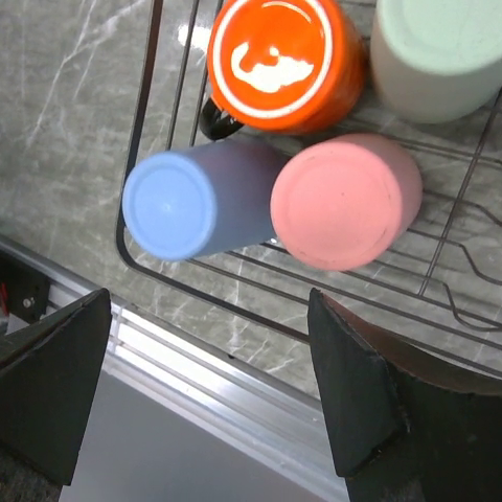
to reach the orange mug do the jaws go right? yes
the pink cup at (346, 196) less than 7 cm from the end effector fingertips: no
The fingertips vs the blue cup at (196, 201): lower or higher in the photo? In the photo, the fingertips appear lower than the blue cup at (196, 201).
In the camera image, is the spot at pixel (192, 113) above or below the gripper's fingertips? The spot at pixel (192, 113) appears above the gripper's fingertips in the camera image.
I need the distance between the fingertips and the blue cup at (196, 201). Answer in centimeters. Straight-line range from the fingertips to the blue cup at (196, 201): 7.9 cm.
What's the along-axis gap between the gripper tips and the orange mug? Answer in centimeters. The approach-axis offset between the TCP and the orange mug is 14.4 cm.
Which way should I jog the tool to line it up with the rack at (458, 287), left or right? To bring the tool in line with the rack, nudge it right.
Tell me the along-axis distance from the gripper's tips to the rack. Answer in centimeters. In the pointing direction, the distance still to close between the jaws and the rack is 10.0 cm.
